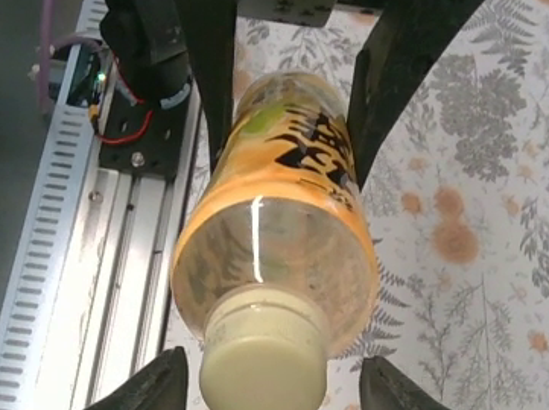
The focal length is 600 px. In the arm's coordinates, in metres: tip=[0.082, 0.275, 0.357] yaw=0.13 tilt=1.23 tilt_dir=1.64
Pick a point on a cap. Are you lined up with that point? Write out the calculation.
Cap: pixel (265, 357)
Spot straight below the gripper: (272, 367)
Gap right in the picture ≈ -0.004 m
Gap up in the picture ≈ -0.001 m
Picture right, in the arm's axes = (cos(yaw), sin(yaw)) = (cos(0.13), sin(0.13)) = (0.992, 0.130)
Picture up, in the arm's axes = (-sin(yaw), cos(yaw)) = (-0.130, 0.992)
Move = gap right · picture right + gap up · picture up = -0.004 · (0.992, 0.130) + (-0.001) · (-0.130, 0.992) = (-0.004, -0.002) m
Goal = tip + move = (0.082, 0.275) + (-0.004, -0.002) = (0.078, 0.273) m
Length of the move = √((-0.004)² + (-0.002)²) = 0.004 m
Lined up (within 0.02 m)? 0.004 < 0.02, so yes
